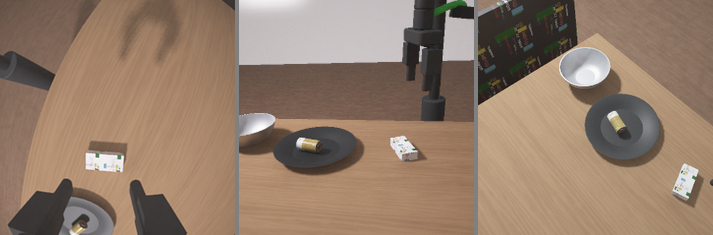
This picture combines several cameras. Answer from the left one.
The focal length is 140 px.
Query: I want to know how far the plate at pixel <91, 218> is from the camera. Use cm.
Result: roughly 32.8 centimetres
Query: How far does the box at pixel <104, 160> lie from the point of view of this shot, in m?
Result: roughly 0.301 metres
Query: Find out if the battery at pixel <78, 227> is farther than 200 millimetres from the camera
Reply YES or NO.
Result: YES
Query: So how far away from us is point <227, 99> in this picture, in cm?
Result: roughly 31.9 centimetres
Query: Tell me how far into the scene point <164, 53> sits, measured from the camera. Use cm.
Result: roughly 31.5 centimetres
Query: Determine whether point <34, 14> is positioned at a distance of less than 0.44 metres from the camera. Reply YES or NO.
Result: NO
